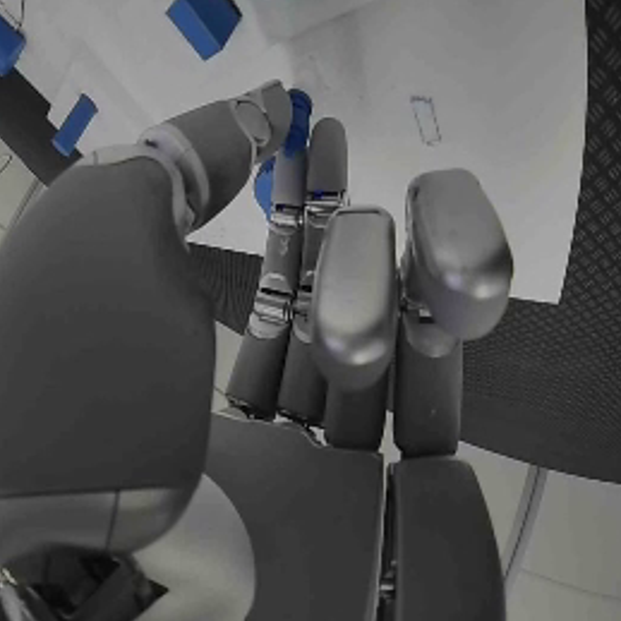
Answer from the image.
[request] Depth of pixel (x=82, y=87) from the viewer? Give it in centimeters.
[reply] It's about 15.6 centimeters away.
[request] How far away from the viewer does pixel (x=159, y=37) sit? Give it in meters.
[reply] 0.115 meters.
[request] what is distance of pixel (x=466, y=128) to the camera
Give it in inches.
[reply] Approximately 4.4 inches.
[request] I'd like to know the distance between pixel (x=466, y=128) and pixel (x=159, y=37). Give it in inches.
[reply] My estimate is 5.4 inches.
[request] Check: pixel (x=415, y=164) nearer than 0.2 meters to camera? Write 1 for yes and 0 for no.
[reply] 1
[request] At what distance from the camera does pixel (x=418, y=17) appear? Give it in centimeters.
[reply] Around 8.4 centimeters.
